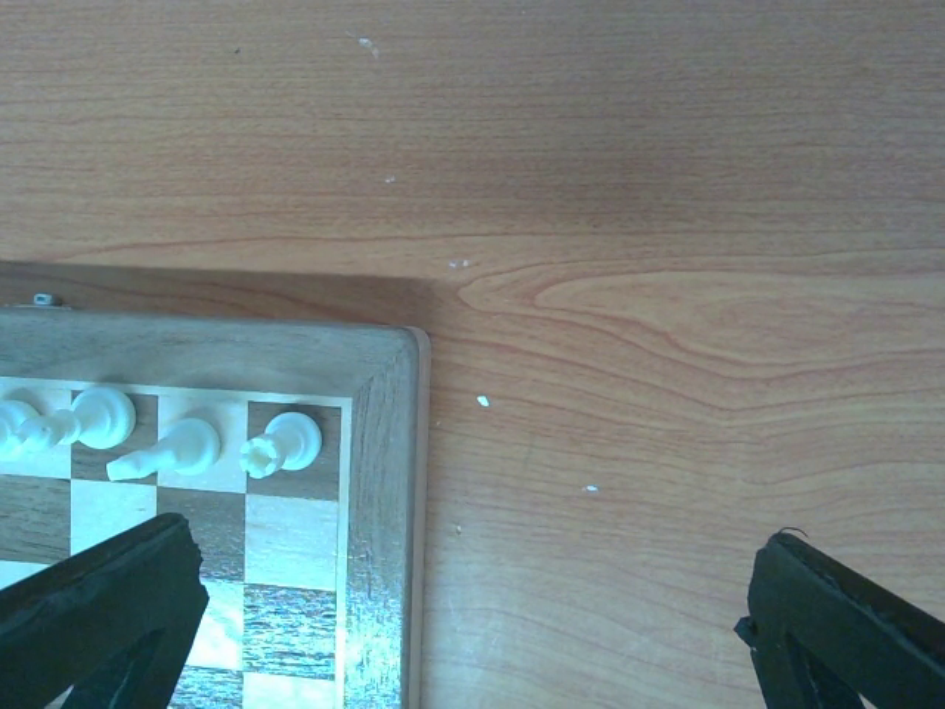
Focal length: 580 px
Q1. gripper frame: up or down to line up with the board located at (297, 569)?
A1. In the tool frame, the vertical direction toward the board located at (297, 569) is down.

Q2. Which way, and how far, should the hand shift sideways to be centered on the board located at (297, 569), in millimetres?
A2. Approximately 58 millimetres left.

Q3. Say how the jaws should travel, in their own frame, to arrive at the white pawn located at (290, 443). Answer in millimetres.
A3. Move the gripper 56 millimetres left, 26 millimetres down and 70 millimetres forward.

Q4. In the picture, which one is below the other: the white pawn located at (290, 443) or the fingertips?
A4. In the picture, the fingertips are below the white pawn located at (290, 443).

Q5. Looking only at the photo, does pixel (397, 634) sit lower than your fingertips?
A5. Yes.

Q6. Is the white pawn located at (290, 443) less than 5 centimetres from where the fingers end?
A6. No.

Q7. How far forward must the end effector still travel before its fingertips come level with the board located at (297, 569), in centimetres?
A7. Around 6.4 centimetres forward.

